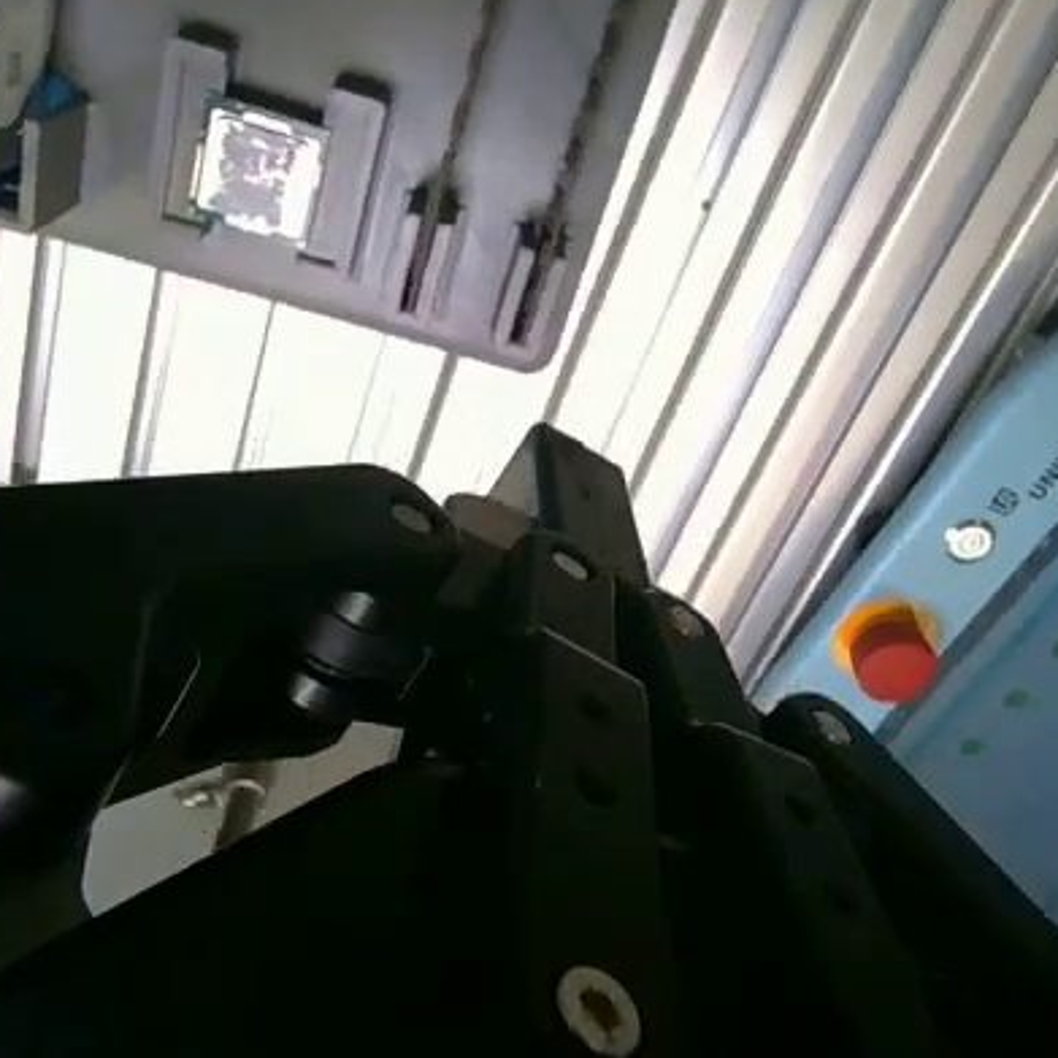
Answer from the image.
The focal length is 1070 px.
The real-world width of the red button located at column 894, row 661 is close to 3 cm.
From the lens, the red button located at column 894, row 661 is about 37 cm away.
